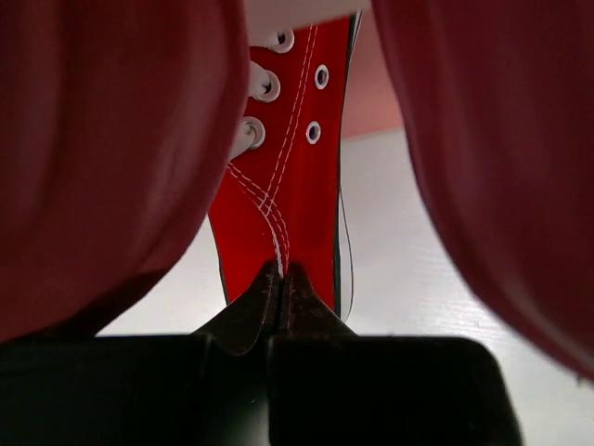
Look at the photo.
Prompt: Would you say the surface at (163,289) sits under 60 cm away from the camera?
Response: Yes.

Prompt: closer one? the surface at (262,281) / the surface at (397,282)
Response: Of the two, the surface at (262,281) and the surface at (397,282), the one nearest the camera is the surface at (262,281).

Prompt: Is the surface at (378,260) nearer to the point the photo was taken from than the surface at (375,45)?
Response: No.

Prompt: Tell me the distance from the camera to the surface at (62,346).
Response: From where the picture was taken, the surface at (62,346) is about 3 cm away.

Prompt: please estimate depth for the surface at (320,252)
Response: The surface at (320,252) lies at roughly 15 cm from the camera.

